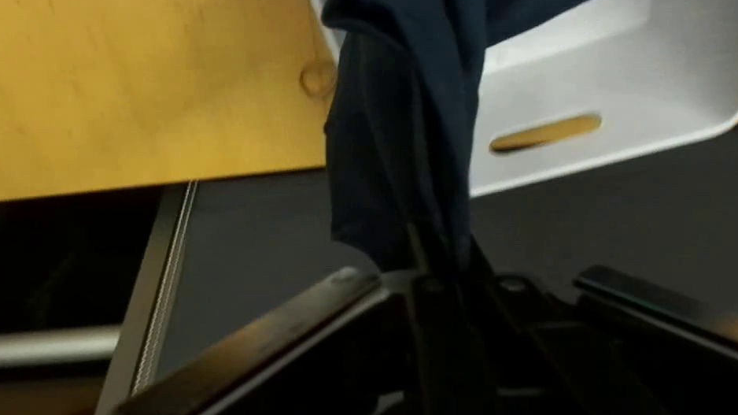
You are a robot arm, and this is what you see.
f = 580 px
Query: I'd like the distance from the camera to point column 122, row 389. Use a full sentence.
Result: In this image, the depth of point column 122, row 389 is roughly 57.5 cm.
Query: I'd like the distance from the camera to point column 144, row 353. Use a full sentence.
Result: In this image, the depth of point column 144, row 353 is roughly 59.8 cm.
Query: I'd like the distance from the camera to point column 599, row 40. Use a full sentence.
Result: In this image, the depth of point column 599, row 40 is roughly 59.2 cm.
